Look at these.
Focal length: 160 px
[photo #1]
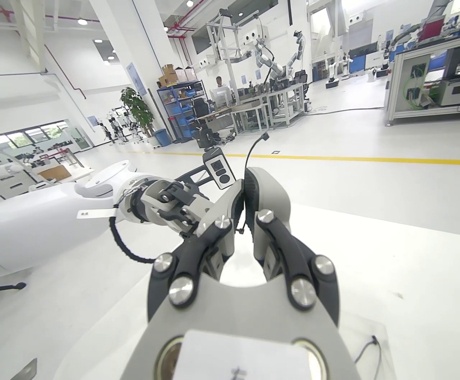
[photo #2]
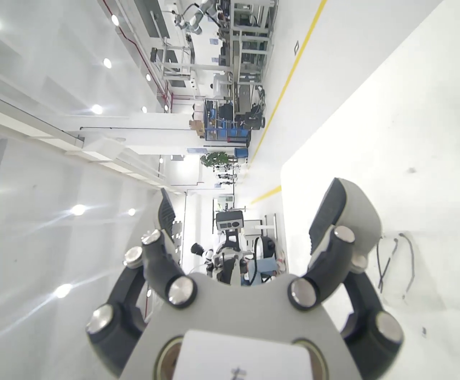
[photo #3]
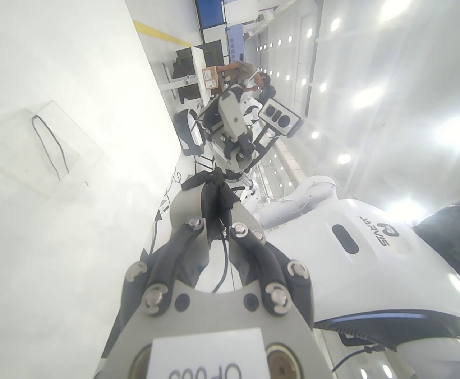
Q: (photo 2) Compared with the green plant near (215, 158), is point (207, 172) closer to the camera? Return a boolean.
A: False
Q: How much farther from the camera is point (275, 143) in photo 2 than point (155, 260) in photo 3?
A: 2.93 m.
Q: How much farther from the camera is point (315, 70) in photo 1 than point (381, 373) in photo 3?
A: 3.01 m.
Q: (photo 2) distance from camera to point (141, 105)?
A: 5.80 m.
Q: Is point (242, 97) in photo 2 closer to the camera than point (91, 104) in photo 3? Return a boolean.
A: False
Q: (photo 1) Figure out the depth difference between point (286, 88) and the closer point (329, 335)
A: 3.57 m.
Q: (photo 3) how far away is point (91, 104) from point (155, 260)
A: 0.40 m.
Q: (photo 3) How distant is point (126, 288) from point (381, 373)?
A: 4.75 m.
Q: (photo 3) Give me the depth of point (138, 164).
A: 0.44 m.
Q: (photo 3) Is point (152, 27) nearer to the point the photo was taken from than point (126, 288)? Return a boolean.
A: False
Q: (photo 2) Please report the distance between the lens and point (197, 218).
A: 7.10 m.
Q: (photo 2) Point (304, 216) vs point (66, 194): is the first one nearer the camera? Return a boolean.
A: True
